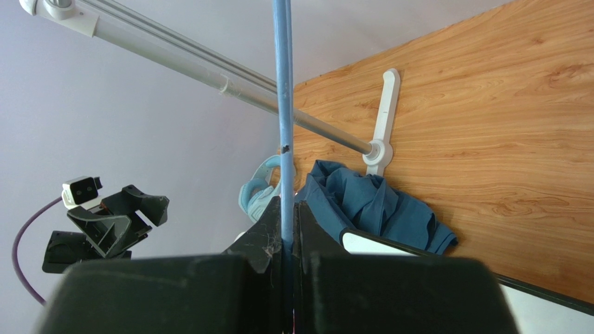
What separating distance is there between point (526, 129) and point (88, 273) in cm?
52.3

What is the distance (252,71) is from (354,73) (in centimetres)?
38.5

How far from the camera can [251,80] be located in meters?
1.03

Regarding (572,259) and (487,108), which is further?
(487,108)

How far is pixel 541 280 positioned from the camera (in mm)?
358

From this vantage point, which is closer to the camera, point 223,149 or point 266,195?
point 266,195

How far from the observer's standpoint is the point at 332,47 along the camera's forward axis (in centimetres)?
75.2

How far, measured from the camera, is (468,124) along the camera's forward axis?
48.9cm

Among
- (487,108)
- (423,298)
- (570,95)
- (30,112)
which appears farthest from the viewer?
(30,112)

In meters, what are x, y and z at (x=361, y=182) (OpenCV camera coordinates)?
(0.123, 0.030, 0.537)

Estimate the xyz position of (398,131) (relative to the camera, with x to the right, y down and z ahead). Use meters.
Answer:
(0.214, -0.071, 0.606)

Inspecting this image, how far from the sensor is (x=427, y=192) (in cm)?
51.4

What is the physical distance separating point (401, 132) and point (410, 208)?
16.2 centimetres

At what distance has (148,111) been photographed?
2.870 ft

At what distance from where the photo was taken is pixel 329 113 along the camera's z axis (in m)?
0.82

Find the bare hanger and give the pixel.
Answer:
(282, 104)

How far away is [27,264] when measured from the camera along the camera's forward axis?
0.75 m

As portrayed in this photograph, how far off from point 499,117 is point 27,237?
105.6 centimetres
